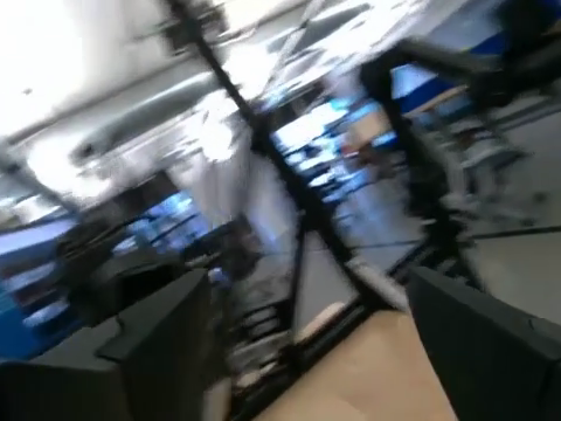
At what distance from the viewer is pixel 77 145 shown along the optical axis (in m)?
3.959

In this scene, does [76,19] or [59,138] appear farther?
[59,138]

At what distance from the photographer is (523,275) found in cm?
206.7

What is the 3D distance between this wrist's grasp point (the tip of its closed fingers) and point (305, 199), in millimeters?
596

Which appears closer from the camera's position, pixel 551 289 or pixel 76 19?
pixel 551 289

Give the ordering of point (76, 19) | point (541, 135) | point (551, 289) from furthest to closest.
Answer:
1. point (541, 135)
2. point (76, 19)
3. point (551, 289)

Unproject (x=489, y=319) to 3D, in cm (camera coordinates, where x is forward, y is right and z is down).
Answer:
(7.4, 4.0, 2.1)

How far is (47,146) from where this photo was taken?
12.550 feet

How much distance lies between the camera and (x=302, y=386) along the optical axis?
640 millimetres

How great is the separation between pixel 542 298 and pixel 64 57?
3.674 m

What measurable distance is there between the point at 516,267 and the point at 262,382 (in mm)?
2058

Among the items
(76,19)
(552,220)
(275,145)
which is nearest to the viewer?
(275,145)

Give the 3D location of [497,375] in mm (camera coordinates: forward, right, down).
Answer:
(72, 41, 31)

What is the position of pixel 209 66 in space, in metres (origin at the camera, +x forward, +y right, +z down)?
(0.693, -0.130, -0.265)

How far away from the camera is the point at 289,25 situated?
13.763 ft

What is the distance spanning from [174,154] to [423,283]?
4441mm

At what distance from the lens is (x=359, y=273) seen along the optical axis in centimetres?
70.2

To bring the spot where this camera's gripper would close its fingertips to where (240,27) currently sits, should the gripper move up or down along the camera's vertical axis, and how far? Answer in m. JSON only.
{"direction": "up", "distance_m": 1.872}

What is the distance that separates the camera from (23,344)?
1.063 metres

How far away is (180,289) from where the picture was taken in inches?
3.49

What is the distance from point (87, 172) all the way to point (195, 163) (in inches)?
46.24

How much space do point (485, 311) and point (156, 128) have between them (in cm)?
451.7

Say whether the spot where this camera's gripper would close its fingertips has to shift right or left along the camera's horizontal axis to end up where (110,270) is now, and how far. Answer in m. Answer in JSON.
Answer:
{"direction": "left", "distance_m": 0.136}

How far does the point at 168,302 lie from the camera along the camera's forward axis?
0.081 meters

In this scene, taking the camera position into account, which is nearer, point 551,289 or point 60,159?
point 551,289

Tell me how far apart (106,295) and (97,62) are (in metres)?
3.651

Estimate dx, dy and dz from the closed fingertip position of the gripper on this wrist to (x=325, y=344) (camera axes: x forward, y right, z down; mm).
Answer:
(583, 75, 225)
